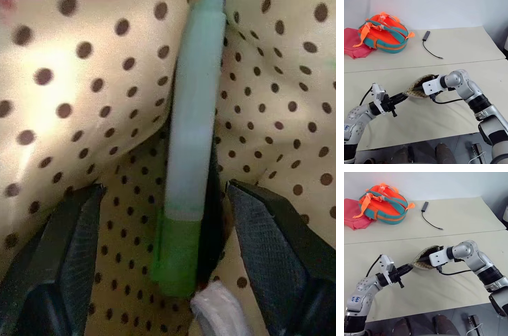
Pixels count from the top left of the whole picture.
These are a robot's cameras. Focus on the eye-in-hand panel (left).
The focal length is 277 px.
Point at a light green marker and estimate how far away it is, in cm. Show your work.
Location: (185, 161)
Endpoints: (169, 144), (210, 149)
Size in the image = √((210 - 169)² + (149 - 144)²) = 41 px
Physical size ≈ 1.7 cm
Distance from the camera = focal length · physical size / size in the image = 277 · 1.7 / 41 = 11.5 cm
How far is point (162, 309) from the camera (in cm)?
12.7
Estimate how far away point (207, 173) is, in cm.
11.3
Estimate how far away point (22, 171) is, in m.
0.07
